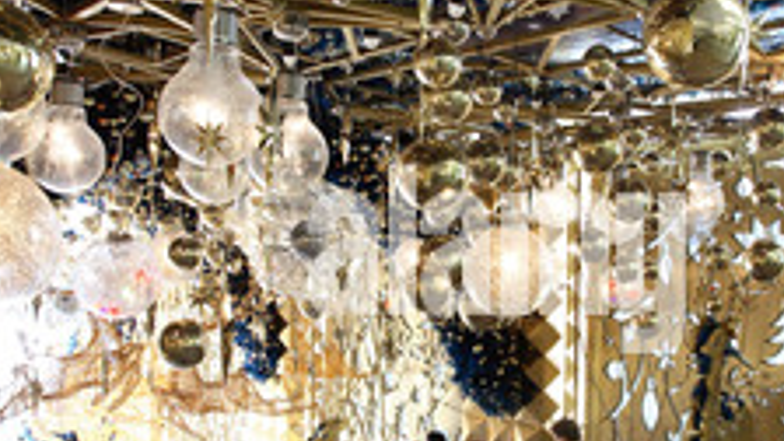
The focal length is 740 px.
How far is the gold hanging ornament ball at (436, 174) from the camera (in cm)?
205.6
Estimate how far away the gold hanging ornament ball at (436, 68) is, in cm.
220.9
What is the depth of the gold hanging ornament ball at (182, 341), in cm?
373.4
